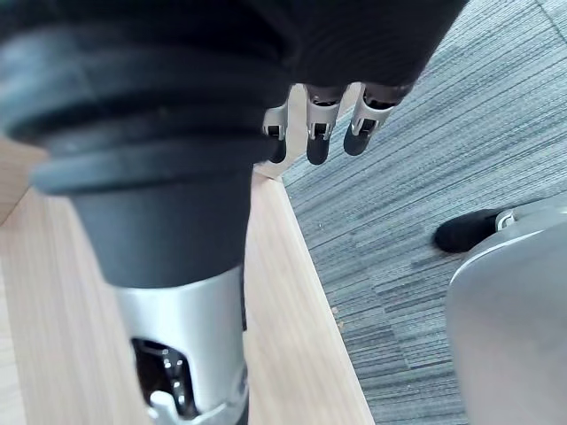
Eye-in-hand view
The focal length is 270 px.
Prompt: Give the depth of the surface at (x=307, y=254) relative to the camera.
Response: The camera sees the surface at (x=307, y=254) at a depth of 66.2 cm.

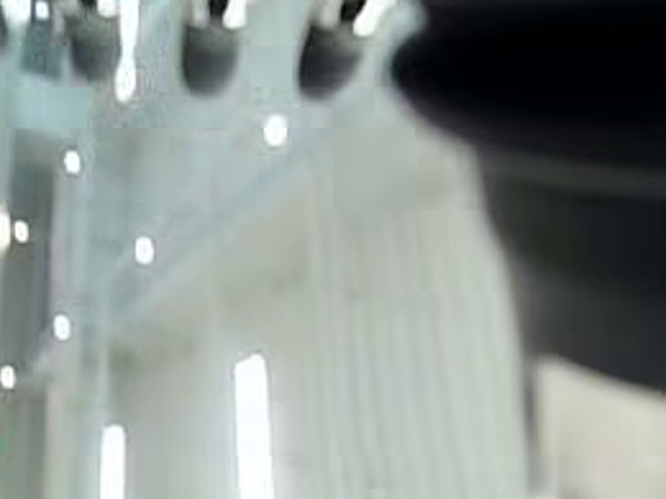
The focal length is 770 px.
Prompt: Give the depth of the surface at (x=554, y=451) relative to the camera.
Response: The camera sees the surface at (x=554, y=451) at a depth of 14.1 cm.

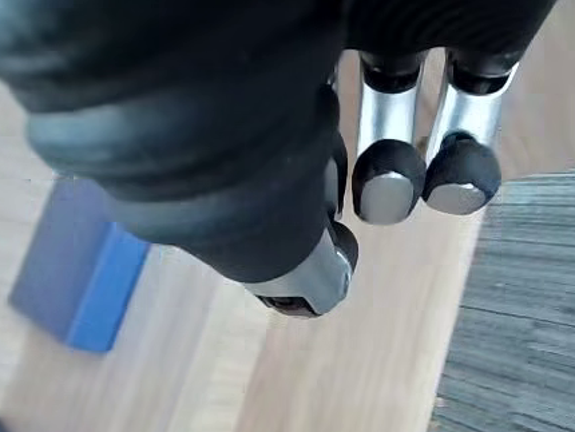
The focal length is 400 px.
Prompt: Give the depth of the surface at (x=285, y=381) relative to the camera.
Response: The camera sees the surface at (x=285, y=381) at a depth of 71.0 cm.

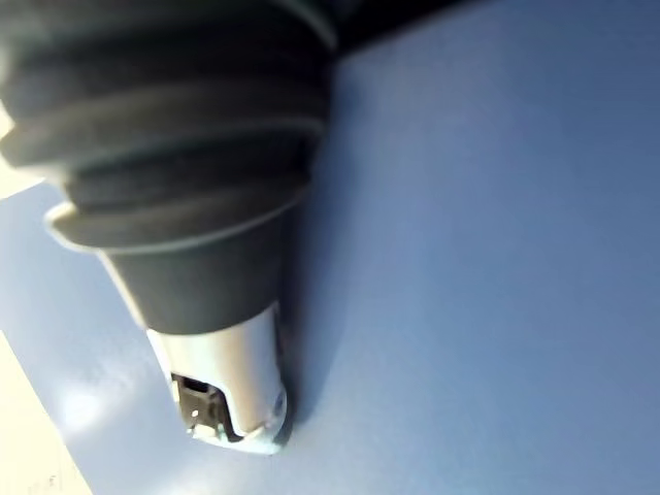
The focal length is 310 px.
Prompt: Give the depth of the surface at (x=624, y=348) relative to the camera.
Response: The camera sees the surface at (x=624, y=348) at a depth of 6.2 cm.

